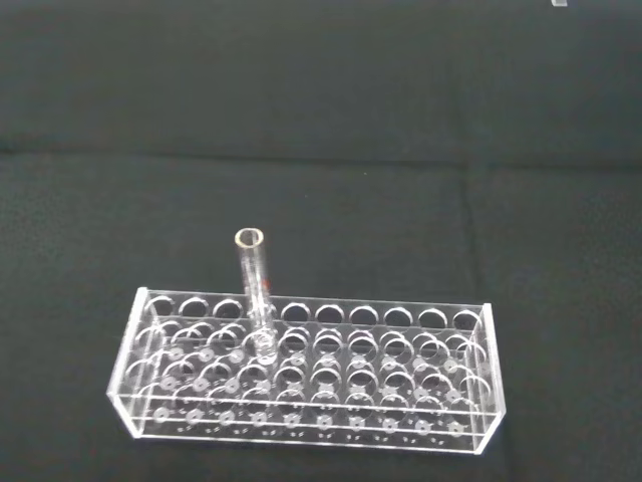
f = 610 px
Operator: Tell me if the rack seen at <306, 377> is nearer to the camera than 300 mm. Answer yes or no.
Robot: No
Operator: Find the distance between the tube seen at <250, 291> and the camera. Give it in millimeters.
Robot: Approximately 401 mm
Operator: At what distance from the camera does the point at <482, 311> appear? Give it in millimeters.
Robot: Approximately 434 mm
